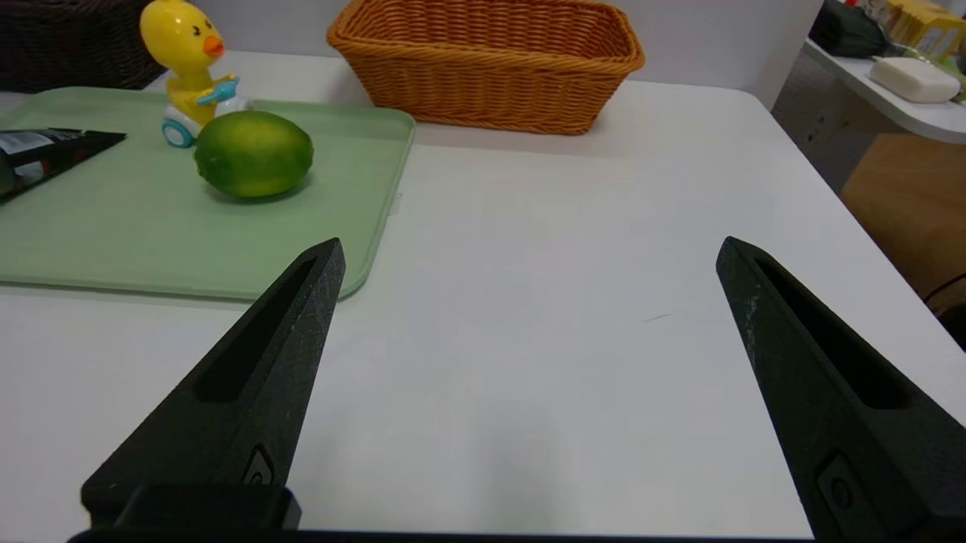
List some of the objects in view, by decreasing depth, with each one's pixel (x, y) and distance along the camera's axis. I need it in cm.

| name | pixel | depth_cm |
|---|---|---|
| white soap bar | [912, 79] | 61.6 |
| dark brown wicker basket | [44, 44] | 45.6 |
| brown wicker basket | [544, 66] | 42.5 |
| yellow plastic object | [176, 34] | 37.7 |
| green tray | [138, 214] | 37.1 |

